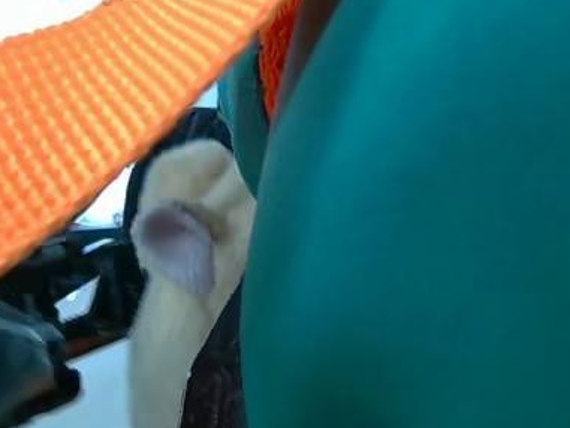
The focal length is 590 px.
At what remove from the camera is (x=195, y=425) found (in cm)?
6.8

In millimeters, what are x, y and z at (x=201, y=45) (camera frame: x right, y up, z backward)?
(-8, 16, -55)

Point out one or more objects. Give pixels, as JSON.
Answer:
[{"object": "orange strap", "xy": [74, 145]}]

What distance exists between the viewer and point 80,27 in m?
0.060

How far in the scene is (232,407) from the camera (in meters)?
0.067

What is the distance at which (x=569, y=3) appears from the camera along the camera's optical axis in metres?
0.047

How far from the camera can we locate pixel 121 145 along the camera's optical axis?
0.178 ft

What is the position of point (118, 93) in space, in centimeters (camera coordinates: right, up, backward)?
(-1.6, 1.1, -5.5)

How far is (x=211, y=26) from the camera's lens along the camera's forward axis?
0.055 metres

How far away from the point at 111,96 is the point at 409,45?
0.092 ft

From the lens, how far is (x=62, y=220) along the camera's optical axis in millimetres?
61

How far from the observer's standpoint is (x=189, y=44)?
5.5 cm
